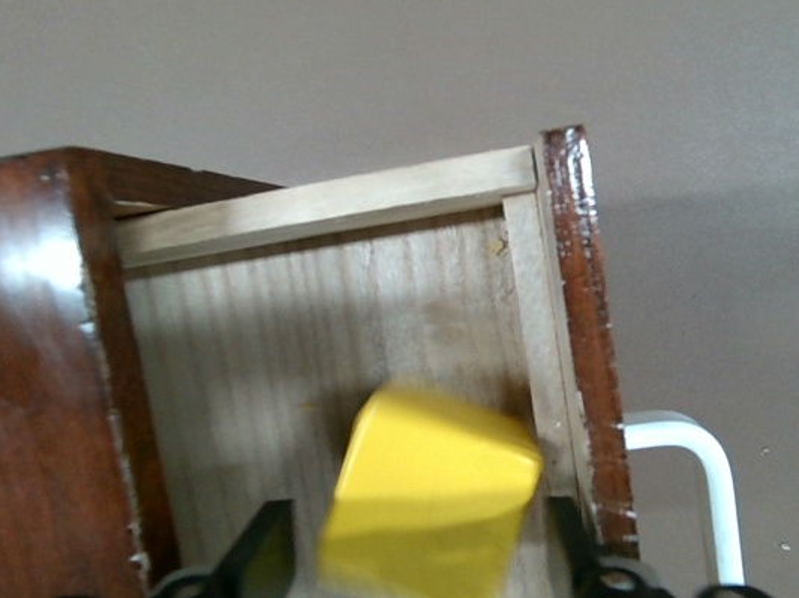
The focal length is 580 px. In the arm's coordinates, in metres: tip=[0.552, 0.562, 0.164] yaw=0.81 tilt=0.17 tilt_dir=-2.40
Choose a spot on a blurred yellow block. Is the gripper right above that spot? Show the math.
Blurred yellow block: at (427, 498)
Where the gripper would land: (419, 520)
Gap right in the image ≈ 0.007 m
Gap up in the image ≈ 0.016 m
Image right, in the arm's axes = (cos(yaw), sin(yaw)) = (cos(0.81), sin(0.81)) = (0.689, 0.724)
Image up, in the arm's axes = (-sin(yaw), cos(yaw)) = (-0.724, 0.689)
Move = gap right × image right + gap up × image up = 0.007 × (0.689, 0.724) + 0.016 × (-0.724, 0.689) = (-0.007, 0.016) m
Target = tip + move = (0.552, 0.562) + (-0.007, 0.016) = (0.545, 0.578) m
Distance to move = √((-0.007)² + 0.016²) = 0.017 m
Lined up (within 0.02 m)? 0.017 < 0.02, so yes
